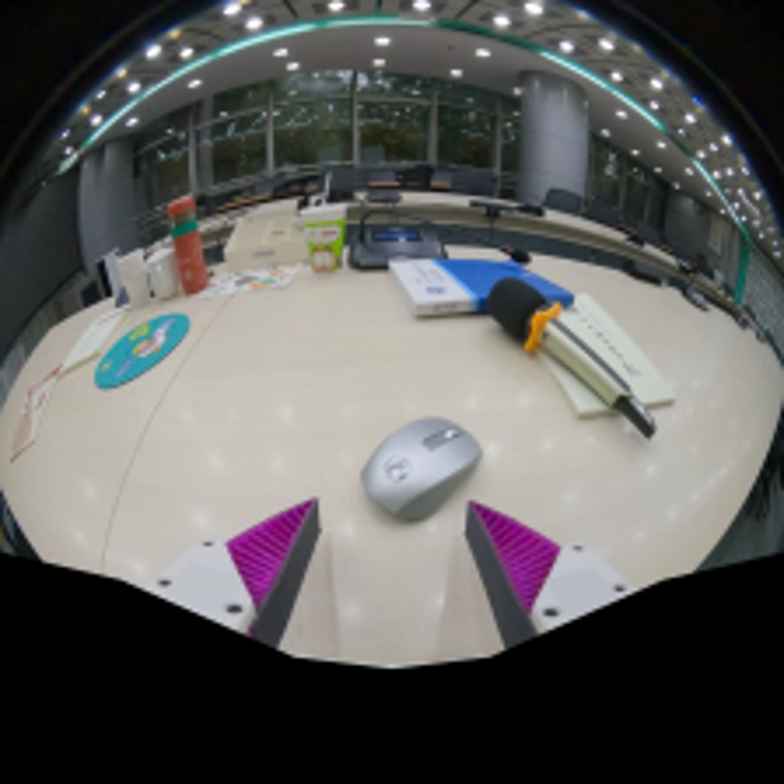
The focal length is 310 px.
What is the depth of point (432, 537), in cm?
19.6
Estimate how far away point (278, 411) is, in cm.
28.7
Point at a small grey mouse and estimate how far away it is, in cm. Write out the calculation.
Location: (421, 460)
Endpoints: (386, 438), (451, 491)
Span in pixels = sqrt((451 - 386)^2 + (491 - 438)^2) = 84 px
Physical span ≈ 6.1 cm
Distance = focal length * physical span / span in pixels = 310 * 6.1 / 84 = 22.5 cm
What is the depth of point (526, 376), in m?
0.334
